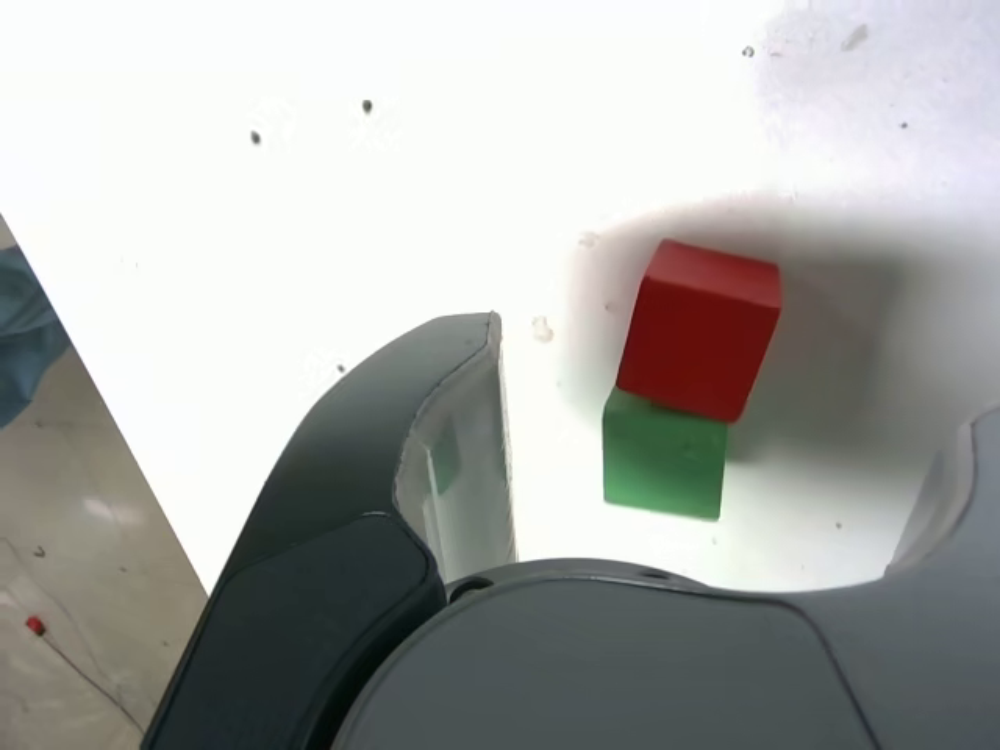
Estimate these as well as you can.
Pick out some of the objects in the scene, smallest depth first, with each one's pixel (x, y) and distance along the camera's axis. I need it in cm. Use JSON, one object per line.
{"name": "small red object", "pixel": [703, 321], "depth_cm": 17.9}
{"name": "green cube", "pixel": [655, 458], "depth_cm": 20.5}

